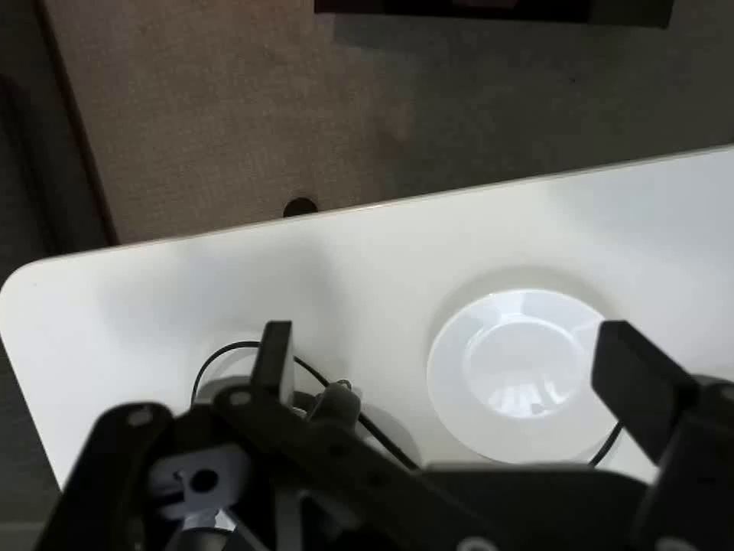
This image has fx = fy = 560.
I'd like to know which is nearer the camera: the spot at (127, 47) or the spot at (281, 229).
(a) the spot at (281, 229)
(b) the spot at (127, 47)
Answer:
a
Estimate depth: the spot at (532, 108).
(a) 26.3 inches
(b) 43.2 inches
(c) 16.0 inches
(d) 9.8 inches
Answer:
b
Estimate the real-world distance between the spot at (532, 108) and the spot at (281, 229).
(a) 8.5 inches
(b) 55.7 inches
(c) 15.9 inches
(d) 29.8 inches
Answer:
d
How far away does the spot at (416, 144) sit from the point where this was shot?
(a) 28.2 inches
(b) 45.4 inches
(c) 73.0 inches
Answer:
b
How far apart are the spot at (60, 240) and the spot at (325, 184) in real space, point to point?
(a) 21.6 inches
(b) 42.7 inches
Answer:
a
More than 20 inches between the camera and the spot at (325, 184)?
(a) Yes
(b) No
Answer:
a
